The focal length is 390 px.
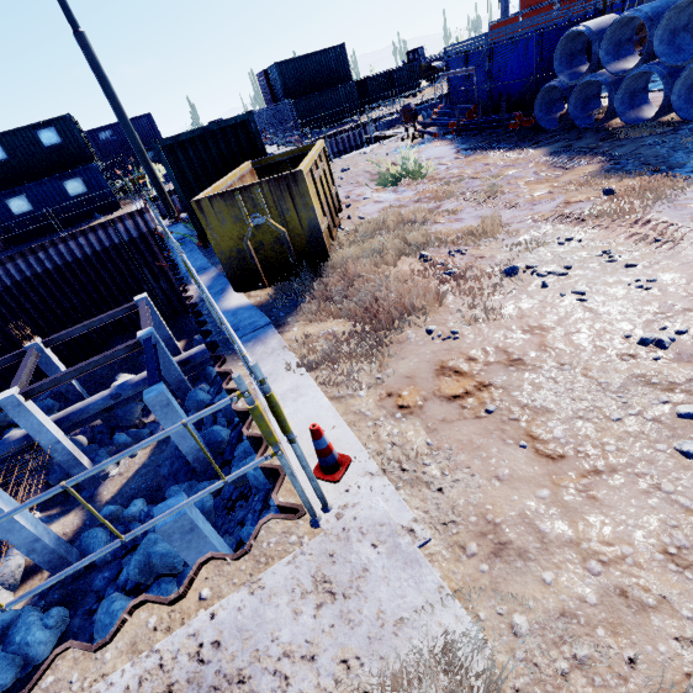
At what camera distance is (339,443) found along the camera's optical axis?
11.4ft

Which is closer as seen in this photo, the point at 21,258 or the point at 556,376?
the point at 556,376

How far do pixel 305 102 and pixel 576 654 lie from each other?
36.0 meters

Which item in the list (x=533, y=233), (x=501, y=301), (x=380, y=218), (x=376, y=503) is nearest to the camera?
(x=376, y=503)

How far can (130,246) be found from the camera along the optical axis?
74.7 ft

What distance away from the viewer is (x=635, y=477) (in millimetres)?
2488

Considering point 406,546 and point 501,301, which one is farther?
point 501,301

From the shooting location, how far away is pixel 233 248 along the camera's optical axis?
675cm

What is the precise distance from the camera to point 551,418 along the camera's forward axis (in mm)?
3067

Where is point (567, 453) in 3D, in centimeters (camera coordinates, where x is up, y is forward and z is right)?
(-77, 278, 161)

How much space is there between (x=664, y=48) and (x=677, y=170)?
4.12 m

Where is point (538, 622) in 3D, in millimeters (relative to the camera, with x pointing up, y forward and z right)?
(-1441, 1989, 1004)

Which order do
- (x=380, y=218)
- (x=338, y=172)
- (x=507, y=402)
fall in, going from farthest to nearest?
(x=338, y=172) > (x=380, y=218) > (x=507, y=402)

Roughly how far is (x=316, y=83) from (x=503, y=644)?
3792 centimetres

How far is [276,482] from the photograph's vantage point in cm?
363

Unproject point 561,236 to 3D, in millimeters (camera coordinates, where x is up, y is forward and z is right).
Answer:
(1660, 5889, 3258)

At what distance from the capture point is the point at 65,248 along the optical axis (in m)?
21.6

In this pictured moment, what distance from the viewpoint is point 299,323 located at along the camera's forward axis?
18.9 feet

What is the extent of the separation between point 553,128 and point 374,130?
22.2 m

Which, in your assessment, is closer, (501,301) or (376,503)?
(376,503)

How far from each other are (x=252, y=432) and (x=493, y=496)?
2426 mm

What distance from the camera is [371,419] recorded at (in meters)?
3.65

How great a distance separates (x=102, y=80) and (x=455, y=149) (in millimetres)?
11320
